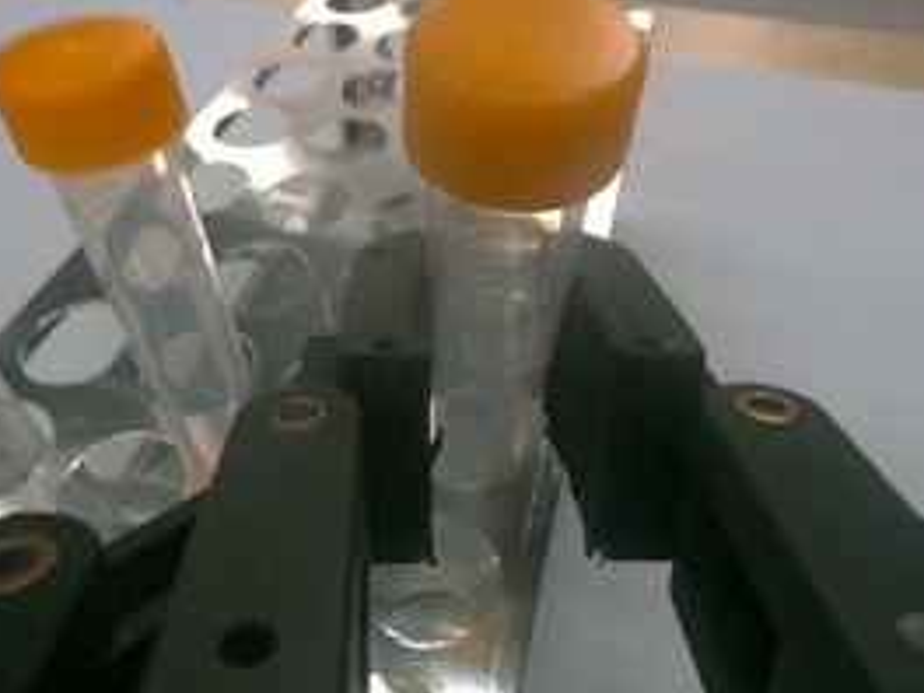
Question: I'm wondering whether the orange cap at [82, 82] is less wide than 4 centimeters. Reply YES or NO.
Answer: YES.

Question: I need to know which of the orange-capped tube at [523, 50] and the orange cap at [82, 82] is farther from the camera.
Answer: The orange cap.

